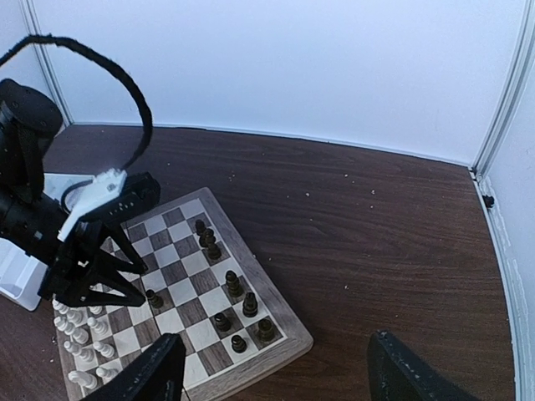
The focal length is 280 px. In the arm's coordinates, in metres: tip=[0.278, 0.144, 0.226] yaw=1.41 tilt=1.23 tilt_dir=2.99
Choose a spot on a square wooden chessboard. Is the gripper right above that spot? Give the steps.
Square wooden chessboard: pixel (188, 280)
Where the gripper would land: below the image
Gap right in the image ≈ -0.114 m
Gap up in the image ≈ 0.141 m
Image right, in the arm's axes = (cos(yaw), sin(yaw)) = (cos(1.41), sin(1.41)) = (0.160, 0.987)
Image up, in the arm's axes = (-sin(yaw), cos(yaw)) = (-0.987, 0.160)
Move = gap right * image right + gap up * image up = -0.114 * (0.160, 0.987) + 0.141 * (-0.987, 0.160) = (-0.157, -0.090) m
New position = tip + move = (0.278, 0.144) + (-0.157, -0.090) = (0.121, 0.054) m
Length of the move = sqrt((-0.157)^2 + (-0.090)^2) = 0.181 m
Lined up (within 0.02 m)? 0.181 >= 0.02, so no
